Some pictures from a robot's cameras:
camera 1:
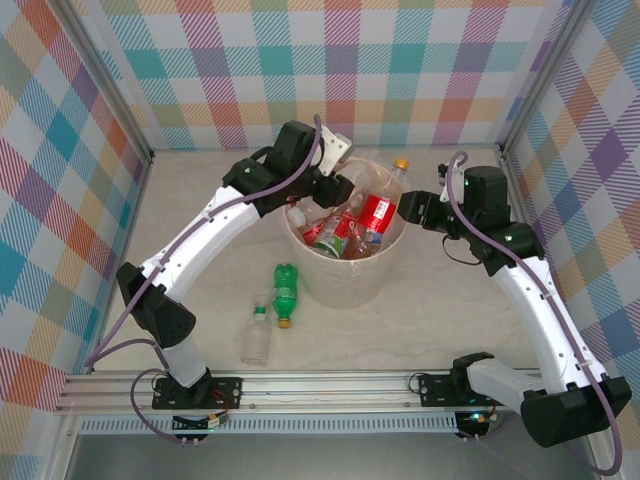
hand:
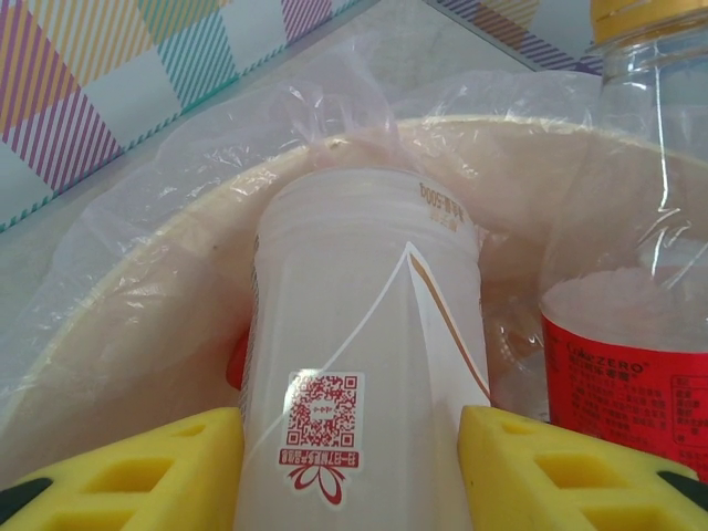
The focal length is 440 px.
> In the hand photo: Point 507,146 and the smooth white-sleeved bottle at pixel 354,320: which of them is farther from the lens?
point 507,146
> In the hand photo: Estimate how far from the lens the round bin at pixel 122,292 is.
11.1 cm
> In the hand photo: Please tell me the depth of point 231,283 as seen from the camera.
14.4 cm
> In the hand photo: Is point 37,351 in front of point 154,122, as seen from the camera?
yes
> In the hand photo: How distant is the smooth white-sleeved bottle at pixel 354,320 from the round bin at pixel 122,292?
6.2 cm
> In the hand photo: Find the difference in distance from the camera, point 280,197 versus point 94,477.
5.2 cm
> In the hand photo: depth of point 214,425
8.0 cm
